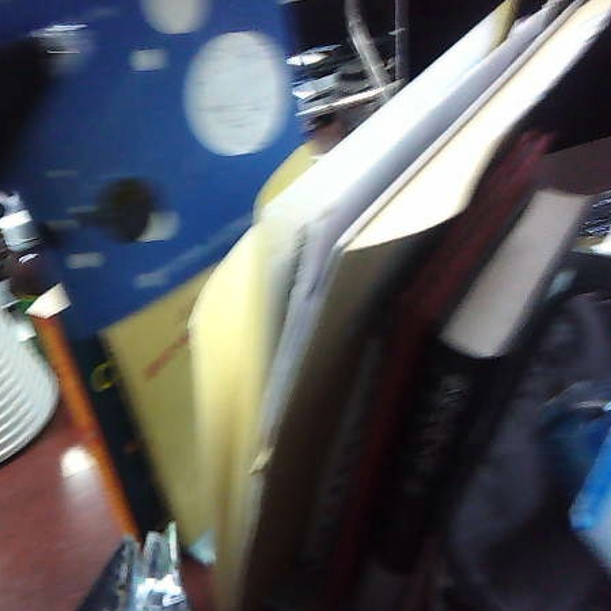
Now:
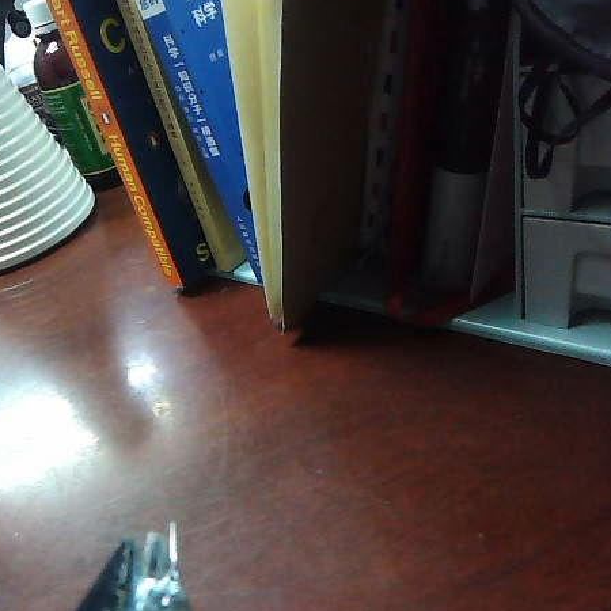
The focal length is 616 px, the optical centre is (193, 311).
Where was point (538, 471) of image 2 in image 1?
out of view
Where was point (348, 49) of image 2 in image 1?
[304, 479]
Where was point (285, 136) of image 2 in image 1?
[248, 556]
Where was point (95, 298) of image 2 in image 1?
[56, 543]
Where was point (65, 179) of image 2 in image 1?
[33, 388]
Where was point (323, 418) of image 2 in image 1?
out of view
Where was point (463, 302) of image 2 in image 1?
out of view
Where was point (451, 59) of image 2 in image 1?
[387, 504]
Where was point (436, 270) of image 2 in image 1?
out of view
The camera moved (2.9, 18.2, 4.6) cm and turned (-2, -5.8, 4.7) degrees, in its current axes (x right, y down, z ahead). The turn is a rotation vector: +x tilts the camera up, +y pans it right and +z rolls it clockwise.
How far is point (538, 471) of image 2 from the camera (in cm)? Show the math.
In image 1: out of view, so can't triangulate
Estimated depth ≈ 24.3 cm
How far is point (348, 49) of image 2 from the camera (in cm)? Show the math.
In image 1: (304, 479)
Lens distortion: small
With the camera's turn undone = (304, 479) rotated by (2, 5.8, -4.7) degrees = (381, 448)
Disparity in y = 448 - 49 = 399 px
Pixels from centre = 448 - 311 = 137 px
Depth = (focal length * move down - pixels from centre * move ahead) / disparity = (616 * 18.2 - 137 * 4.6) / 399 = (11211.2 - 630.2) / 399 = 10581 / 399 = 26.5 cm
